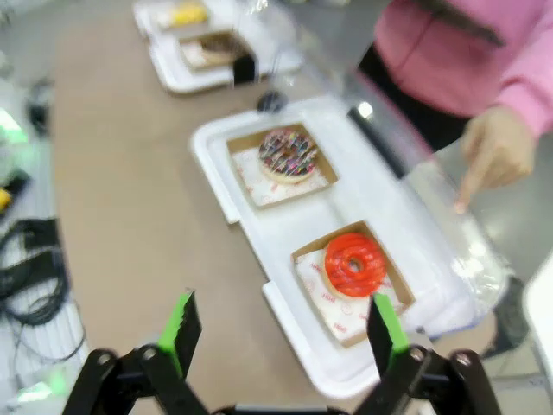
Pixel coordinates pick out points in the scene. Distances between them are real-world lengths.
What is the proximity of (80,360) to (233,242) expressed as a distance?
0.377m

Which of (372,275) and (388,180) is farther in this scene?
(388,180)

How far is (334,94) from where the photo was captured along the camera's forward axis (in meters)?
0.338

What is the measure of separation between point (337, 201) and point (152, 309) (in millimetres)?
322

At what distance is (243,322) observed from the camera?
394 millimetres

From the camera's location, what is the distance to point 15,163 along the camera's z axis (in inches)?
23.48

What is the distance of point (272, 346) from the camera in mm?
386

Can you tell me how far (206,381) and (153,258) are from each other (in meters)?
0.184

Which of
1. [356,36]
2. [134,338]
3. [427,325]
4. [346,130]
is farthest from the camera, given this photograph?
[356,36]

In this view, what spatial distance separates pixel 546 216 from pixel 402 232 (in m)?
2.339

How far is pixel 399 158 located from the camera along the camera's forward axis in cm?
29.8

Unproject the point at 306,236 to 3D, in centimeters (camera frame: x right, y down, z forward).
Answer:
(4.3, 3.1, 45.6)

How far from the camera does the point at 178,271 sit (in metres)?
0.413

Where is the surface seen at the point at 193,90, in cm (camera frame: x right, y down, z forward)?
(-16.7, -24.8, 57.2)

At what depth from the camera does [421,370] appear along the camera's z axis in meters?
0.089

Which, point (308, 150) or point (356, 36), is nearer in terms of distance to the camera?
point (308, 150)

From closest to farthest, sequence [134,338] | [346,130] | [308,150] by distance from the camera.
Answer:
[134,338] → [308,150] → [346,130]

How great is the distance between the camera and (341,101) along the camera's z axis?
33.1 centimetres

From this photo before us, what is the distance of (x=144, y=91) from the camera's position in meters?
0.559

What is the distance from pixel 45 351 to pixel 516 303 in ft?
5.153

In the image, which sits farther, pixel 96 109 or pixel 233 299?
pixel 96 109

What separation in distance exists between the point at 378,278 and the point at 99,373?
0.377 m

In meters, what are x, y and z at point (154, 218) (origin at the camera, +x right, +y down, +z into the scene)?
(-0.184, 0.005, 0.442)
